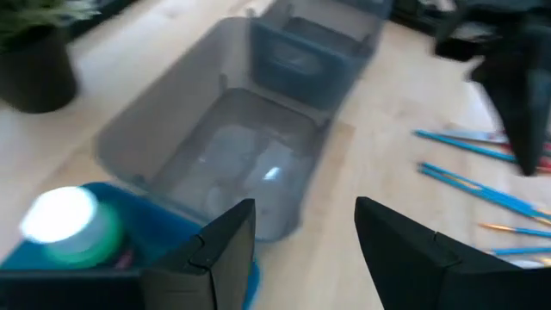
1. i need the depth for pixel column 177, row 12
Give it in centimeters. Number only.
39.5
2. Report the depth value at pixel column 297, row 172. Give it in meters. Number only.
0.280
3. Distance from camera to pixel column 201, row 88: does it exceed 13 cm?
yes
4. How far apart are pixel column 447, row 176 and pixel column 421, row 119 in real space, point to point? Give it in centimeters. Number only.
8.7
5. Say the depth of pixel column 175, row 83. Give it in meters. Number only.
0.227
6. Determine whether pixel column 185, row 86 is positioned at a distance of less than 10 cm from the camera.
no
